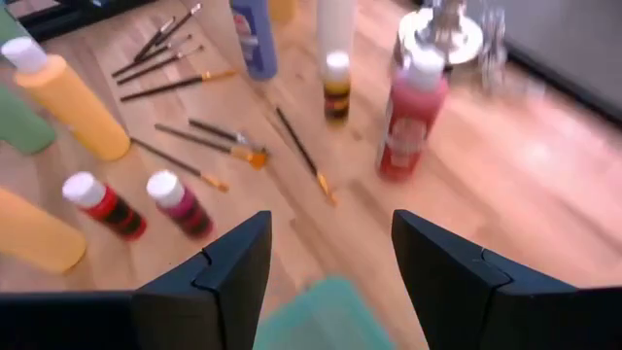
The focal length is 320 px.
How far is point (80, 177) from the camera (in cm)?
29.0
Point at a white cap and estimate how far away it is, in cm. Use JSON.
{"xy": [83, 189], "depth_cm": 28.4}
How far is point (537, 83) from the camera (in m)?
0.453
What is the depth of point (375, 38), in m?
0.532
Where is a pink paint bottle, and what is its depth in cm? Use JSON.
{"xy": [178, 203], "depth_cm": 29.1}
